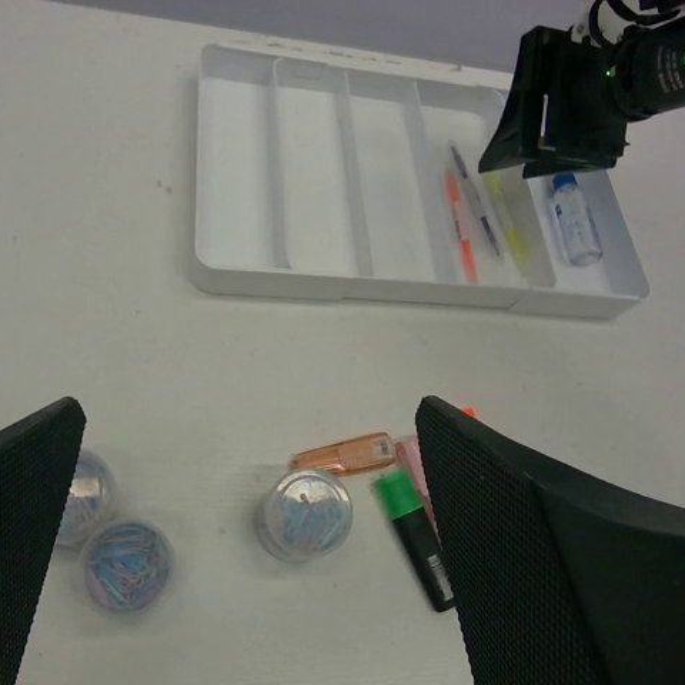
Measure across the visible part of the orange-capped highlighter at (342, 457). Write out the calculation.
True span: about 8.3 cm
Endpoints: (295, 468), (392, 447)
Apparent span = sqrt((392 - 295)^2 + (468 - 447)^2) = 99 px
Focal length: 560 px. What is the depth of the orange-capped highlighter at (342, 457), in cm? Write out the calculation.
Distance from the camera = focal length * true span / apparent span = 560 * 8.3 / 99 = 46.9 cm
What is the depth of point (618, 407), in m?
0.520
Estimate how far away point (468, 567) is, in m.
0.114
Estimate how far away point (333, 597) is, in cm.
40.3
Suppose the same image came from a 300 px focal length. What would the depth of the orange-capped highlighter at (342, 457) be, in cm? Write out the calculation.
Distance from the camera = focal length * true span / apparent span = 300 * 8.3 / 99 = 25.2 cm
